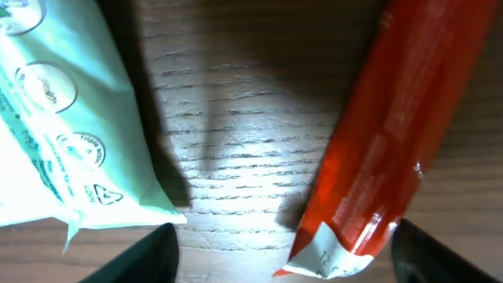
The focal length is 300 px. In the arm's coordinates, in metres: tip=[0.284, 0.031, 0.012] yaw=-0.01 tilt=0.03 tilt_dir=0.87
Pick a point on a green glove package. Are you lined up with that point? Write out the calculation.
Green glove package: pixel (70, 172)
Spot straight below the gripper: (278, 199)
Error right in the image ~ -0.061 m
Error up in the image ~ 0.025 m
Image right, in the arm's axes = (cos(yaw), sin(yaw)) = (cos(-0.01), sin(-0.01)) = (1.000, -0.010)
Image up, in the arm's axes = (-sin(yaw), cos(yaw)) = (0.010, 1.000)
Move = error right * image right + error up * image up = -0.061 * (1.000, -0.010) + 0.025 * (0.010, 1.000) = (-0.061, 0.026) m
New position = tip + move = (0.284, 0.031) + (-0.061, 0.026) = (0.223, 0.057) m
Length of the move = sqrt((-0.061)**2 + 0.026**2) = 0.066 m
Lined up (within 0.02 m)? 0.066 >= 0.02, so no
